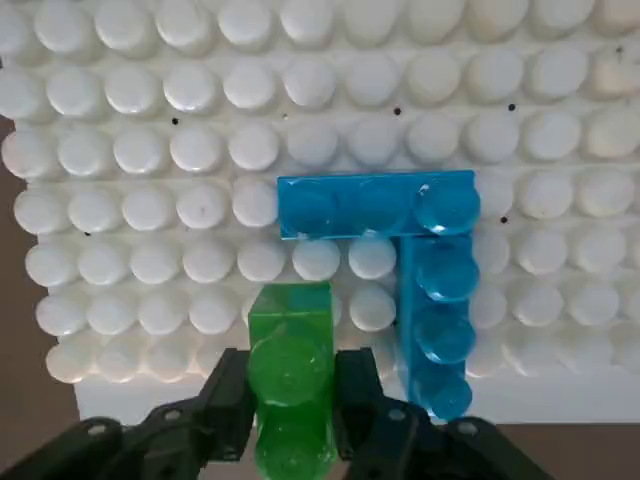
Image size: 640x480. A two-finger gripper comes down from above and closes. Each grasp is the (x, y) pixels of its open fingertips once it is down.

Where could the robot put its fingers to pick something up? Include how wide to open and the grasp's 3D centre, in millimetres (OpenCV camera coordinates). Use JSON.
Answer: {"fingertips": [[383, 287], [482, 285]], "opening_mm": 52, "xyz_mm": [58, 23, 206]}

